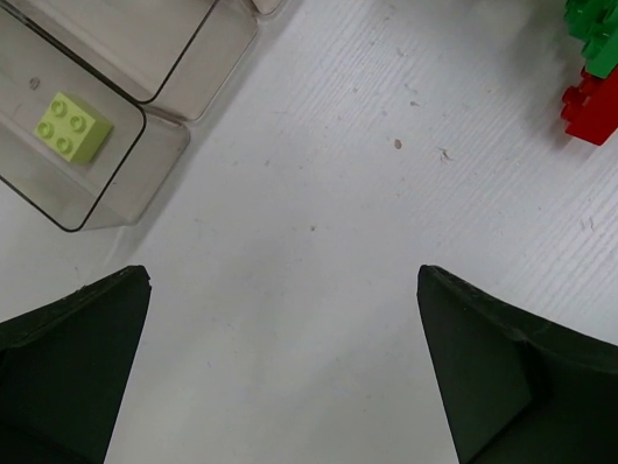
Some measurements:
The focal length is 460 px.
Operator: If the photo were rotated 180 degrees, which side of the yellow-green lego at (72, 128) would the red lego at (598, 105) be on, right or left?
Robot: Left
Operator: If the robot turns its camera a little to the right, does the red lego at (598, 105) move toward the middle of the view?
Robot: Yes
